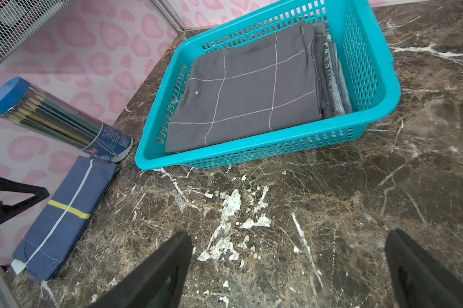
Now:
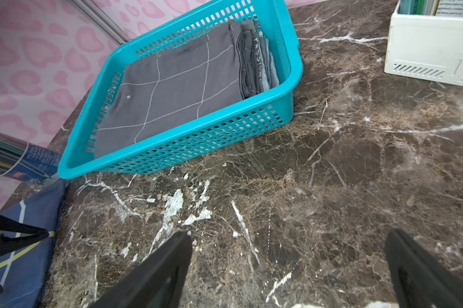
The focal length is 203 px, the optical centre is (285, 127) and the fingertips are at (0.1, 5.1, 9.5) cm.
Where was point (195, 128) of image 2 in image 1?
[272, 141]
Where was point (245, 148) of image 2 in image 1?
[307, 159]
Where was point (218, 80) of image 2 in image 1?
[290, 87]
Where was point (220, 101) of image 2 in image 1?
[294, 111]
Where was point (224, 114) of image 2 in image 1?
[304, 132]
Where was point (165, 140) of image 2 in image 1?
[240, 149]
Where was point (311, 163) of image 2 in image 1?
[383, 189]
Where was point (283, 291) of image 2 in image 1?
out of view
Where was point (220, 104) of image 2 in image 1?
[294, 115]
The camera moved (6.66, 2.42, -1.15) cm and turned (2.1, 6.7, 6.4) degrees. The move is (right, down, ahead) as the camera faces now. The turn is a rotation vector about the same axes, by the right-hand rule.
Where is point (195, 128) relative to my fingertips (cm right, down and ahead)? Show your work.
In image 1: (272, 141)
Lens distortion: small
Without the rotation = (272, 141) rotated by (-2.1, -6.7, -6.4) degrees = (250, 151)
Parallax in x = 250 - 195 = 55 px
Pixels from centre = 250 - 285 = -35 px
Depth = (focal length * move right - pixels from centre * move ahead) / parallax = (203 * 6.66 - (-35) * (-1.15)) / 55 = (1351.98 - 40.25) / 55 = 1311.73 / 55 = 23.8 cm
Right of the camera = (x - centre x) * depth / focal length = (195 - 285) * 23.8 / 203 = -10.6 cm
Down from the camera = (y - centre y) * depth / focal length = (128 - 127) * 23.8 / 203 = 0.1 cm
From the fingertips = (right, down, depth) - fingertips = (-10.6, 0.1, 23.8) - (0.1, 5.1, 9.5) = (-10.7, -5.0, 14.3) cm
Between the fingers? no
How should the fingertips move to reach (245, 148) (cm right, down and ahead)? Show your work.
In image 1: (307, 159)
Lens distortion: small
Without the rotation = (307, 159) rotated by (-2.1, -6.7, -6.4) degrees = (287, 165)
Parallax in x = 287 - 245 = 42 px
Pixels from centre = 287 - 285 = 2 px
Depth = (focal length * move right - pixels from centre * move ahead) / parallax = (203 * 6.66 - 2 * (-1.15)) / 42 = (1351.98 - (-2.3)) / 42 = 1354.28 / 42 = 32.2 cm
Right of the camera ~ -6.3 cm
Down from the camera ~ 3.1 cm
From the fingertips = (right, down, depth) - fingertips = (-6.3, 3.1, 32.2) - (0.1, 5.1, 9.5) = (-6.4, -2.0, 22.7) cm
Between the fingers? no
